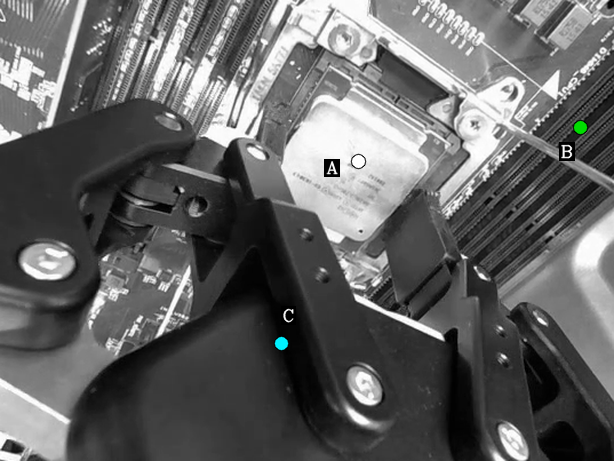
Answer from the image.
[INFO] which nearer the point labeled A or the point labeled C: The point labeled C.
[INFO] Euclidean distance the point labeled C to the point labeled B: 12.4 cm.
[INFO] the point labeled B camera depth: 14.2 cm.
